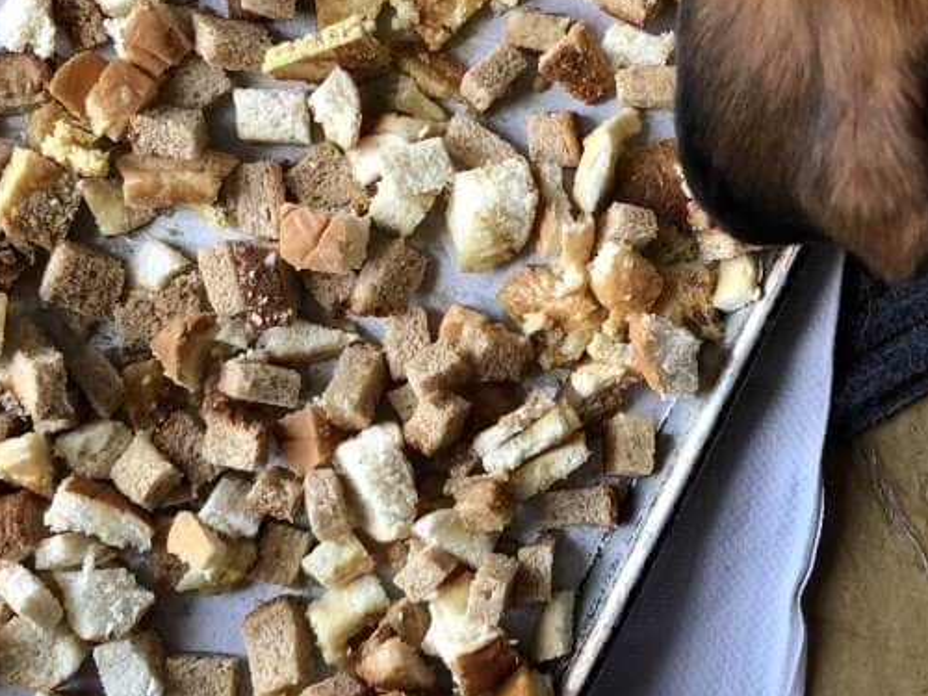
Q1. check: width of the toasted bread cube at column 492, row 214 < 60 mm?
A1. yes

